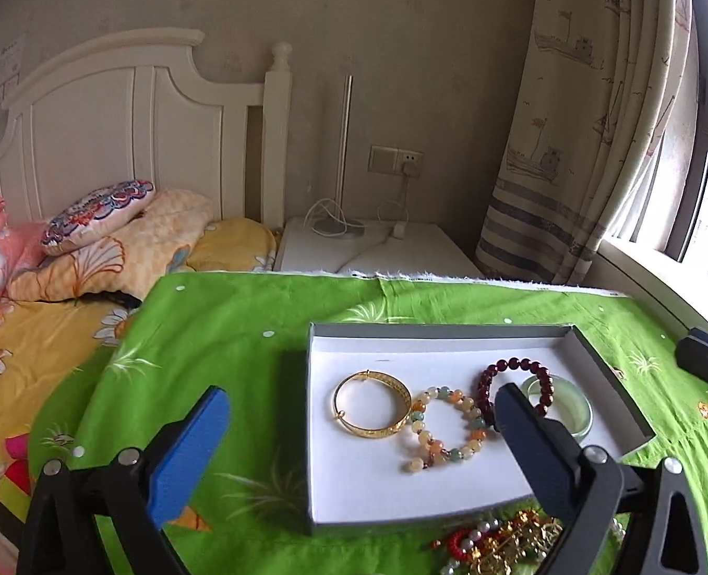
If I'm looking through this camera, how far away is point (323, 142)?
That's 929 millimeters.
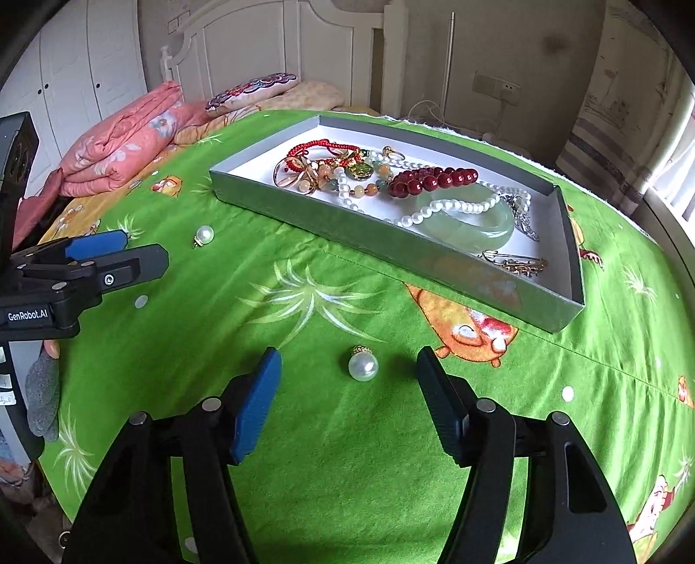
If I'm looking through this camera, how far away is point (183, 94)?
That's 1121 millimeters.
